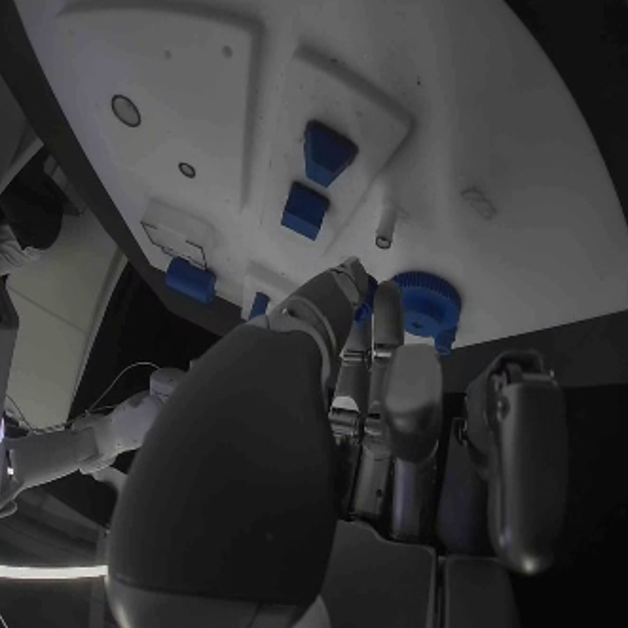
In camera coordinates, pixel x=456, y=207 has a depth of 5 inches.
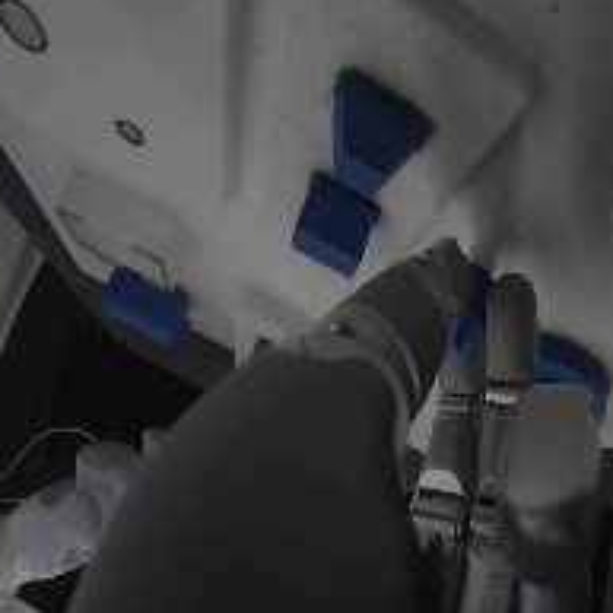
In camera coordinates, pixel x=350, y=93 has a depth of 4 inches.
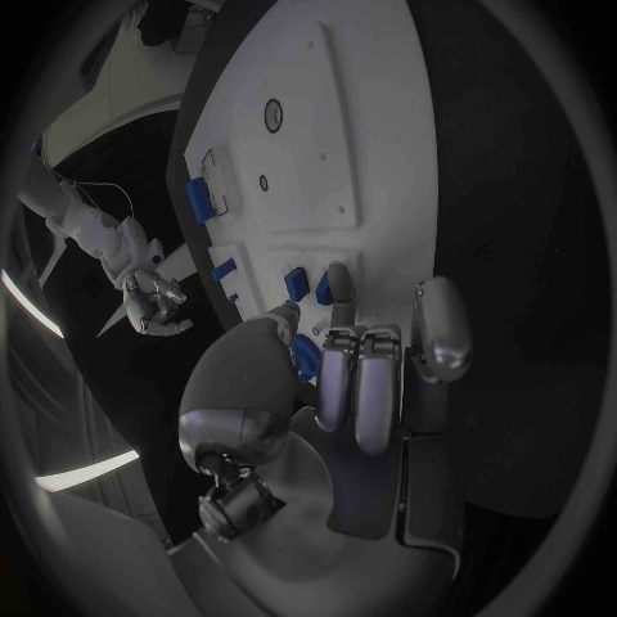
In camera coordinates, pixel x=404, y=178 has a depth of 3 inches.
